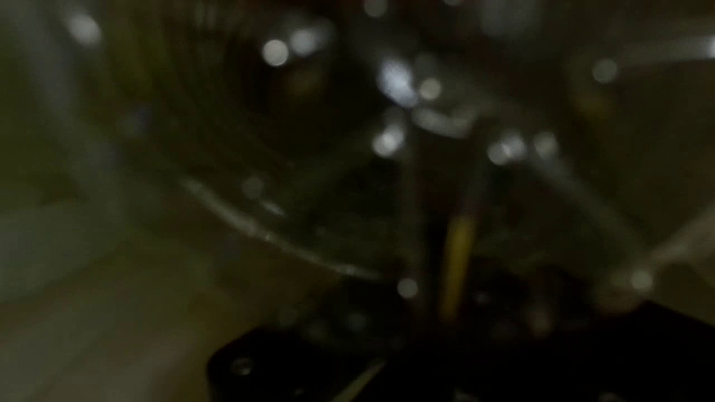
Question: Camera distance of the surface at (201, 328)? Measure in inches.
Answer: approx. 4.5 inches

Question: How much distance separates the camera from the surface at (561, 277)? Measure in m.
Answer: approx. 0.120 metres

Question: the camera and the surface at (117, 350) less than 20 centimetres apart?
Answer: yes

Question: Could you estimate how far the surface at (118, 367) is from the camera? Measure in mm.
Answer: approx. 93 millimetres

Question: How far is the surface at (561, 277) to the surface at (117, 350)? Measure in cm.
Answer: approx. 11.8 centimetres

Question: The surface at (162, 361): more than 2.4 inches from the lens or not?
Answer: yes

